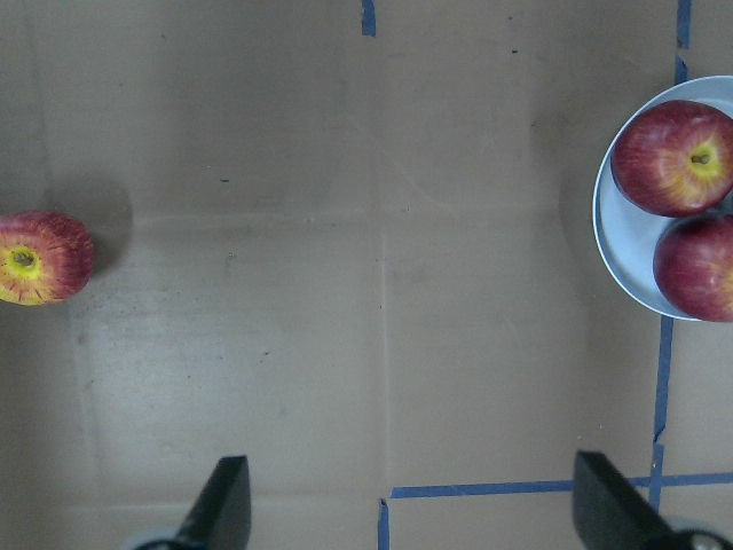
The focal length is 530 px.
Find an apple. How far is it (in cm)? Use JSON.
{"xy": [47, 249], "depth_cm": 36.0}
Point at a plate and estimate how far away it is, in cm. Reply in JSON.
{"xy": [630, 232], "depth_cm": 41.6}
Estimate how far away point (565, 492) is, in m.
0.46
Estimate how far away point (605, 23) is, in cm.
39.4
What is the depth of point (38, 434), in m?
0.45
